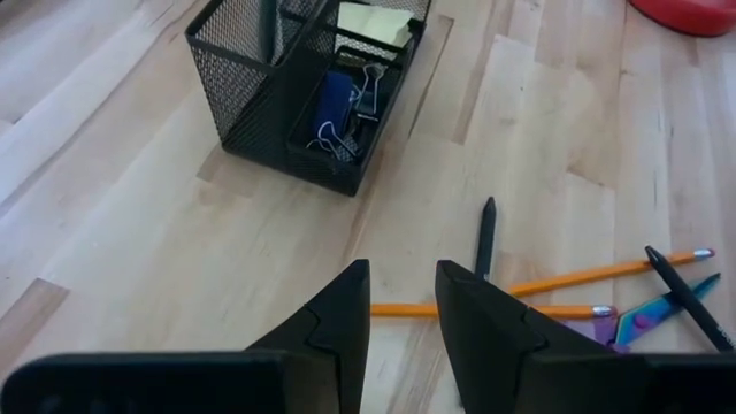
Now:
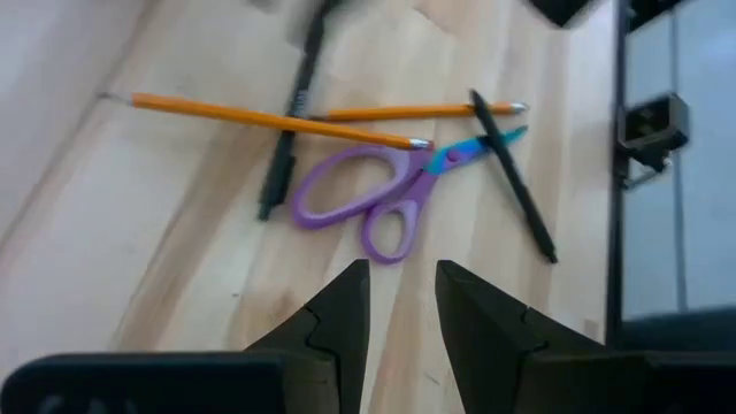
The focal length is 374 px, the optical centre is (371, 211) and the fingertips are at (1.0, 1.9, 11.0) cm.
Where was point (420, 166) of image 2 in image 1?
[607, 337]
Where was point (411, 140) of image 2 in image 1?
[592, 309]
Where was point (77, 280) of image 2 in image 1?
out of view
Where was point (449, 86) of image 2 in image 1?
[618, 242]
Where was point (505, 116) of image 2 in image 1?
[688, 265]
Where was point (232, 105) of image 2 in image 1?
[424, 297]
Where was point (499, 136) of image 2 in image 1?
[687, 290]
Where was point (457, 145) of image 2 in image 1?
[642, 309]
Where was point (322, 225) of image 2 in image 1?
out of view
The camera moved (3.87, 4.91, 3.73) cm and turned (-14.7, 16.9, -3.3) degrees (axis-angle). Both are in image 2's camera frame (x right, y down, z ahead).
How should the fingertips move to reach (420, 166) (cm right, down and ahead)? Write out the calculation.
Match in image 1: (607, 337)
Lens distortion: small
Without the rotation = (607, 337) rotated by (14.7, -16.9, 3.3) degrees = (462, 236)
Shift in y = 236 − 166 = 70 px
Pixels from centre = 236 − 211 = 25 px
Depth = (focal length × move down − pixels from centre × move ahead) ÷ shift = (374 × 4.91 − 25 × 3.73) ÷ 70 = (1836.34 − 93.25) ÷ 70 = 1743.09 ÷ 70 = 24.9 cm
Right of the camera = (x − centre x) × depth ÷ focal length = (420 − 371) × 24.9 ÷ 374 = 3.3 cm
Down from the camera = (y − centre y) × depth ÷ focal length = (166 − 211) × 24.9 ÷ 374 = -3.0 cm
Offset = (right, down, depth) − fingertips = (3.3, -3.0, 24.9) − (1.0, 1.9, 11.0) = (2.3, -4.9, 13.9) cm
If I closed now, would that point be between the fingertips? no
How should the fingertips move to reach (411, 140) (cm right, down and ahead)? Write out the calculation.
Match in image 1: (592, 309)
Lens distortion: small
Without the rotation = (592, 309) rotated by (14.7, -16.9, 3.3) degrees = (455, 213)
Shift in y = 213 − 140 = 73 px
Pixels from centre = 213 − 211 = 2 px
Depth = (focal length × move down − pixels from centre × move ahead) ÷ shift = (374 × 4.91 − 2 × 3.73) ÷ 73 = (1836.34 − 7.46) ÷ 73 = 1828.88 ÷ 73 = 25.1 cm
Right of the camera = (x − centre x) × depth ÷ focal length = (411 − 371) × 25.1 ÷ 374 = 2.7 cm
Down from the camera = (y − centre y) × depth ÷ focal length = (140 − 211) × 25.1 ÷ 374 = -4.8 cm
Offset = (right, down, depth) − fingertips = (2.7, -4.8, 25.1) − (1.0, 1.9, 11.0) = (1.7, -6.7, 14.1) cm
If I closed now, would that point be between the fingertips? no
